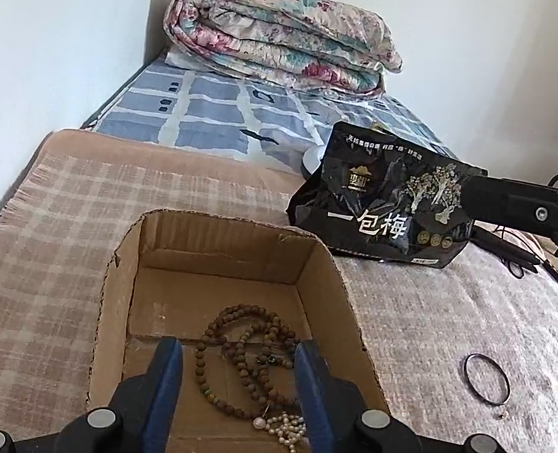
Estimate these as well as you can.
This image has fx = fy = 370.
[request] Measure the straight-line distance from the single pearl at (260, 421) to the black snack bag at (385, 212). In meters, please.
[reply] 0.273
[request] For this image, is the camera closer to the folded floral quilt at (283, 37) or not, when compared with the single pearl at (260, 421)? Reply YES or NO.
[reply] NO
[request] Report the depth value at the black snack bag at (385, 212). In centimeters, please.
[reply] 41.5
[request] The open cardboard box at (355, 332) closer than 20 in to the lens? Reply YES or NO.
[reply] YES
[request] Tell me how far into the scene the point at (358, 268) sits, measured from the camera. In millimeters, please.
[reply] 427
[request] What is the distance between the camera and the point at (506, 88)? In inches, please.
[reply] 63.8
